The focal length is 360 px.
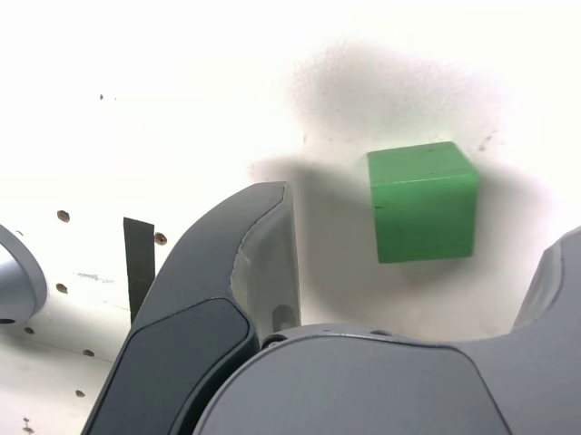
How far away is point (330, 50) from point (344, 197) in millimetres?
72

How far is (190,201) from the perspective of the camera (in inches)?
7.99

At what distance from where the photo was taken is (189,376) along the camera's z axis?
6.2 cm

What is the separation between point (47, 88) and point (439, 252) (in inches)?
8.20

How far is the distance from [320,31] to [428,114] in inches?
2.40

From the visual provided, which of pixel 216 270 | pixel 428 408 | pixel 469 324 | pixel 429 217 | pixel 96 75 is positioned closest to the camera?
pixel 428 408

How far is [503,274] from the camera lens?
197 mm

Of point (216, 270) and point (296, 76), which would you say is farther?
point (296, 76)

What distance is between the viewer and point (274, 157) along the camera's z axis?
18.2cm

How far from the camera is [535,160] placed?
0.16 m

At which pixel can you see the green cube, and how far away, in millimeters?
(422,199), 140 millimeters

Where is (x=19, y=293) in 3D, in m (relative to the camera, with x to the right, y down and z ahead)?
(-0.188, 0.053, 0.245)

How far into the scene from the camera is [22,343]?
0.30 meters

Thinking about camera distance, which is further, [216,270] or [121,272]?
[121,272]

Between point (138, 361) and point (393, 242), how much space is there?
114mm

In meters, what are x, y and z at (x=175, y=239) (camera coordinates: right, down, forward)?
(-0.069, 0.013, 0.218)

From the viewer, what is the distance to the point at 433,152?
0.16 m

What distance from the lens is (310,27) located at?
0.15m
